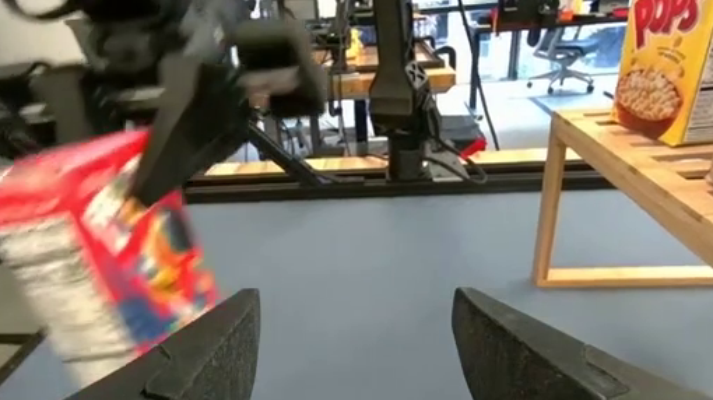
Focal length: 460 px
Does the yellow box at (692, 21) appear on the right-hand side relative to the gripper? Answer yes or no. Yes
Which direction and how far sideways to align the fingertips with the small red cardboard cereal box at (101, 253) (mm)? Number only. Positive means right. -100
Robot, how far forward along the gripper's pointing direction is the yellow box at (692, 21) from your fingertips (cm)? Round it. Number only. 18
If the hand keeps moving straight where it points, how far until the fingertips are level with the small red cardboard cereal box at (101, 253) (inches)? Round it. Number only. 3
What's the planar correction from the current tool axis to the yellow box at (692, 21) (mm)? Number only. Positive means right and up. [197, 79]
